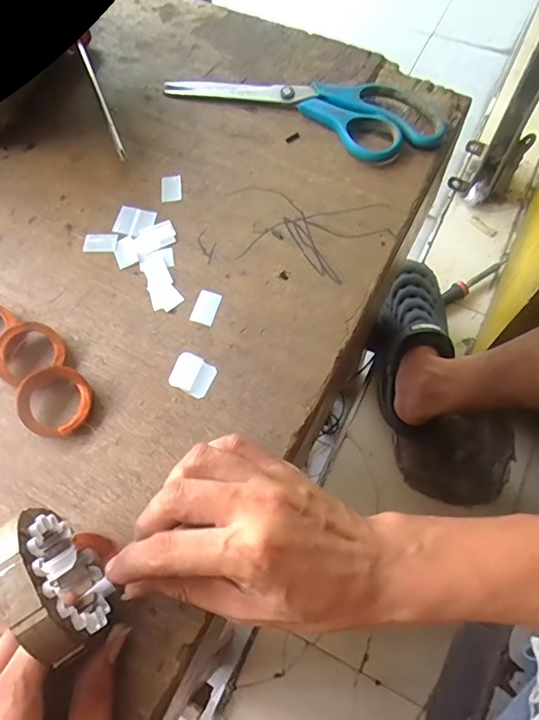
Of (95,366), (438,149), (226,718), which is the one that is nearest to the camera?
(95,366)

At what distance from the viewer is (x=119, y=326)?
340 millimetres

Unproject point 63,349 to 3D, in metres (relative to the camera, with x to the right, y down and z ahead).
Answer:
(-0.137, -0.007, 0.324)

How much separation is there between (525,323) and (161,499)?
1.677ft

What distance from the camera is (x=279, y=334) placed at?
0.332 meters

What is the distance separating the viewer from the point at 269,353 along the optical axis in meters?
0.327

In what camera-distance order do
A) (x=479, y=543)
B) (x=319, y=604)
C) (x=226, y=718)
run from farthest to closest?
1. (x=226, y=718)
2. (x=479, y=543)
3. (x=319, y=604)

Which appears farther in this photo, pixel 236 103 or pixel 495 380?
pixel 495 380

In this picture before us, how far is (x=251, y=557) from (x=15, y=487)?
0.168m

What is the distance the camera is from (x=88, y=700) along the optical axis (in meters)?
0.233

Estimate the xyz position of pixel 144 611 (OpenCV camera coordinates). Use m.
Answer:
(-0.070, 0.140, 0.271)

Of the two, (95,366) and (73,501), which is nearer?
(73,501)

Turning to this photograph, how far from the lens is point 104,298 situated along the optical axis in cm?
34.9

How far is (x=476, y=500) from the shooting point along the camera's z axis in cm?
73.5

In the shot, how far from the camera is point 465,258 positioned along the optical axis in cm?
91.1

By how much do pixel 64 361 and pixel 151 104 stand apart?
0.246 meters

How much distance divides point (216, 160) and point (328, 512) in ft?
0.943

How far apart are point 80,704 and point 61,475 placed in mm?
123

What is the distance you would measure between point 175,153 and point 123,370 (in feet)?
0.629

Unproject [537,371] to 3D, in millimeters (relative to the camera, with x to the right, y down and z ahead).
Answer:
(273, 12, 496)

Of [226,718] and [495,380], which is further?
[226,718]

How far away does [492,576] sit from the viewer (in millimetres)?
257

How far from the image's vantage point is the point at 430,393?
26.28 inches
